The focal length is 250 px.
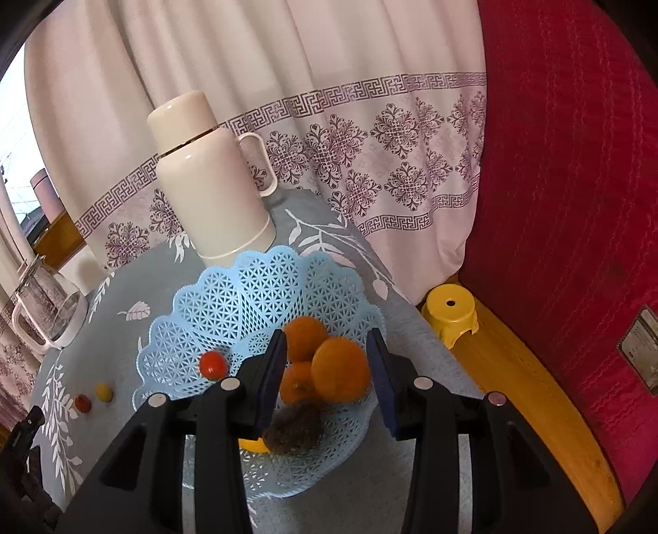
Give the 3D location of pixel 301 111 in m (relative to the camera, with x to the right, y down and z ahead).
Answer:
(-0.050, -0.317, 0.429)

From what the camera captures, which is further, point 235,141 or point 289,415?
point 235,141

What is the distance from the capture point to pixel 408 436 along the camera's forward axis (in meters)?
0.060

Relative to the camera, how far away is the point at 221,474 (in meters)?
0.040

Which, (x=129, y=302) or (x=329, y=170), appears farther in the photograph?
(x=329, y=170)

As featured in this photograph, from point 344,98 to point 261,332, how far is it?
0.554 m

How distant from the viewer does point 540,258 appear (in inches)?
24.14

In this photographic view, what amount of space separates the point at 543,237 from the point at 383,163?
1.876 ft

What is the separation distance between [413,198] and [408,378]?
26.32 inches

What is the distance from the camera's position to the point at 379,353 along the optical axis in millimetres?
93

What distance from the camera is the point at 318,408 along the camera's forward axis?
0.469 feet

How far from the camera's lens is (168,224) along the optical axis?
50.5 cm

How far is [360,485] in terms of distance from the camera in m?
0.119

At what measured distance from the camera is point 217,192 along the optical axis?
27.7 cm

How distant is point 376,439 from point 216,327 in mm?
183

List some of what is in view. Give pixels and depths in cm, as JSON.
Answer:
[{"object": "brown fruit", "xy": [294, 427], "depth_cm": 12.5}, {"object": "yellow stool", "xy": [450, 318], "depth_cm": 84.2}, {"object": "orange", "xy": [340, 370], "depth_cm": 12.5}, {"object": "light blue lattice basket", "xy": [230, 312], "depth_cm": 24.5}, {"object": "cream thermos", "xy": [210, 185], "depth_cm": 26.9}, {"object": "red tomato", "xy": [213, 364], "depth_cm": 19.9}]

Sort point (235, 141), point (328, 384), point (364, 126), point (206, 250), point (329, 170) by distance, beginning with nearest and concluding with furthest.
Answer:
point (328, 384), point (235, 141), point (206, 250), point (329, 170), point (364, 126)

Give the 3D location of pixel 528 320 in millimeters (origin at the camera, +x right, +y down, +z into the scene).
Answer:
(766, 186, 724)
